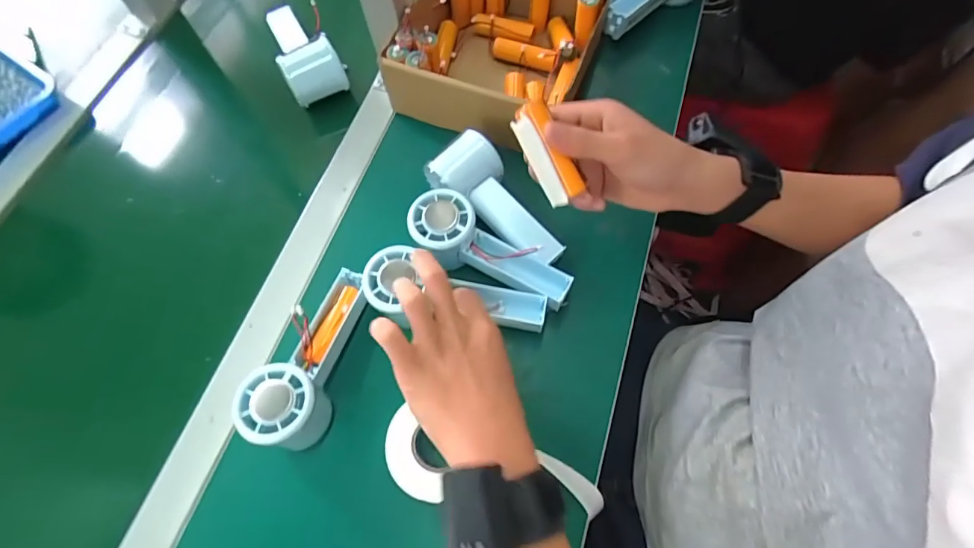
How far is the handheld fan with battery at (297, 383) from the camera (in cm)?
38.9
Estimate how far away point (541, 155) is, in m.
0.319
